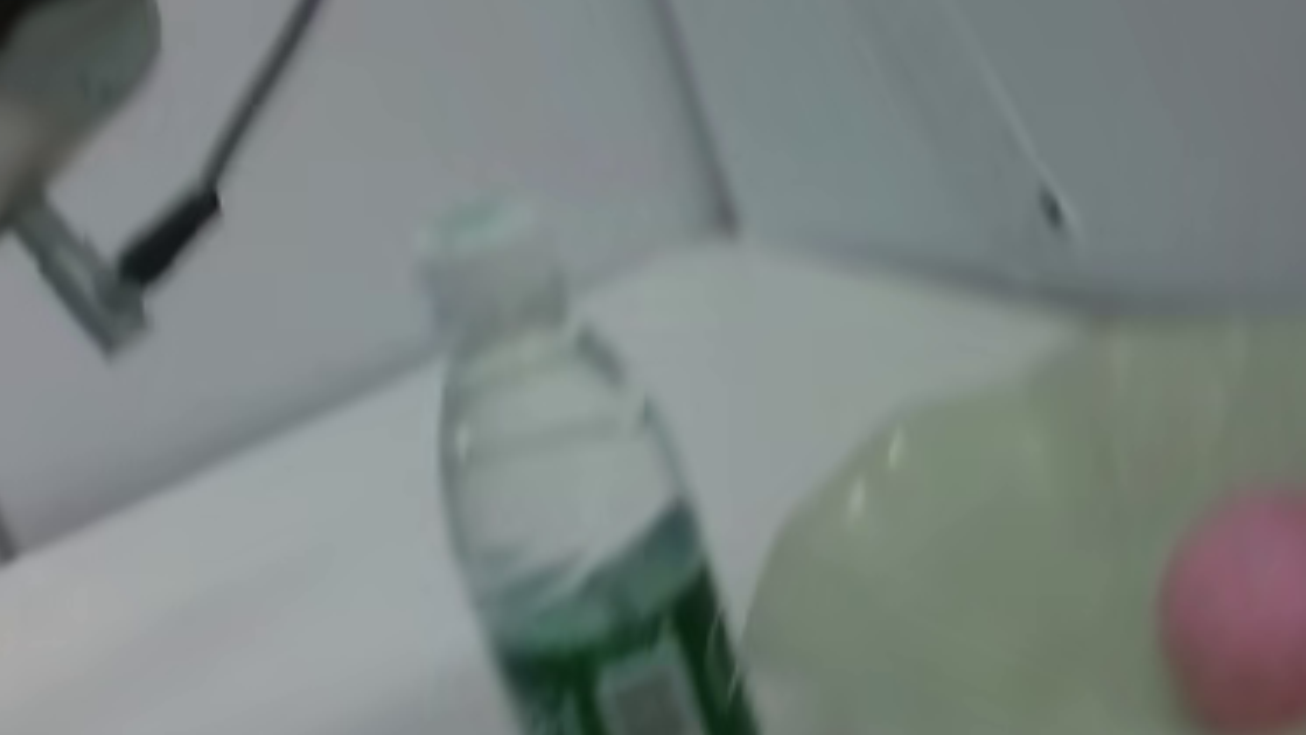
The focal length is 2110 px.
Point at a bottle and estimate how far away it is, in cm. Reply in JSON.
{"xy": [579, 547], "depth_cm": 49.9}
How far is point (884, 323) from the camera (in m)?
0.854
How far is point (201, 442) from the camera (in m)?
0.929
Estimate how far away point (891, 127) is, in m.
0.862
